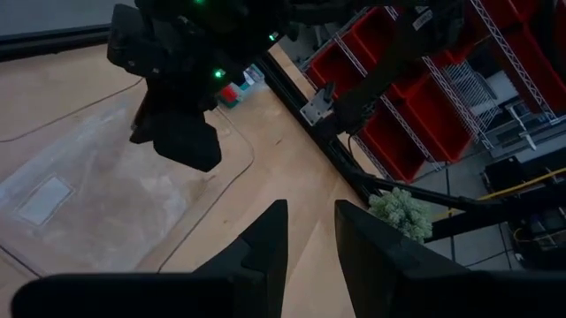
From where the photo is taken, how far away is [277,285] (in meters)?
0.072

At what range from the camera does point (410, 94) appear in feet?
6.078

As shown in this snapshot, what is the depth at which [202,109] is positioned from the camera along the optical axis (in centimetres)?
28.7

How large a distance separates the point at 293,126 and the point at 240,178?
0.235m

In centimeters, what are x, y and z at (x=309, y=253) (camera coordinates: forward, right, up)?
(53.8, 4.8, -17.2)

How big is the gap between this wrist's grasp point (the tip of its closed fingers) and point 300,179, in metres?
0.509

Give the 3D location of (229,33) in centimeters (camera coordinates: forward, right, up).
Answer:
(22.6, -4.4, 10.2)

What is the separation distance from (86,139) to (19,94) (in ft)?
0.272

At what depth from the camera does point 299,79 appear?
2.671 ft

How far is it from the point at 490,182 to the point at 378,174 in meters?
5.720

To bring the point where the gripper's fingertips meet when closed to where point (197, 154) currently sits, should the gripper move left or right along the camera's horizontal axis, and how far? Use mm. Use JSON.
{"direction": "left", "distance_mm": 87}

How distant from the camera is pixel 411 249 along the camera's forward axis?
66 mm

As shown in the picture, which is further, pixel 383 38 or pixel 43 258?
pixel 383 38

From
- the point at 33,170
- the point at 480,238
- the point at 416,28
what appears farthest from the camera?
the point at 480,238

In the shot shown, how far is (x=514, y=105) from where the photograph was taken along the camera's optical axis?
6.609ft

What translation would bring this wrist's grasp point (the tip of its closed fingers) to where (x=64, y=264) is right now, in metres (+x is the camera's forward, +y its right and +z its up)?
(0.185, -0.240, -0.088)

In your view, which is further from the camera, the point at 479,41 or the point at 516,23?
the point at 479,41

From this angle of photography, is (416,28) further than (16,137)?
Yes

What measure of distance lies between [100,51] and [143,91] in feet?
0.271

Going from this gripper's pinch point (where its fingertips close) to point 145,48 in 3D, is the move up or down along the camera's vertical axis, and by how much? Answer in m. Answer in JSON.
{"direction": "up", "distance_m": 0.110}

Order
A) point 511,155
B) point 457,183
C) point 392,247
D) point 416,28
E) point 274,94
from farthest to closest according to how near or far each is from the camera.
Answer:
point 511,155 → point 457,183 → point 274,94 → point 416,28 → point 392,247

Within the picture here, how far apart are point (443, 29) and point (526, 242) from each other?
5.034 metres

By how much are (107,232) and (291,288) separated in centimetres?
29.0

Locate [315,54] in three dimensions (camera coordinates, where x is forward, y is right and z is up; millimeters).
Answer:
(1984, 213, 747)

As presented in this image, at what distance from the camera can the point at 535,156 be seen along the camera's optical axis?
4.953 meters

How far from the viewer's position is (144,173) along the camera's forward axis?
1.298ft

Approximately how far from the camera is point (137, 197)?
374mm
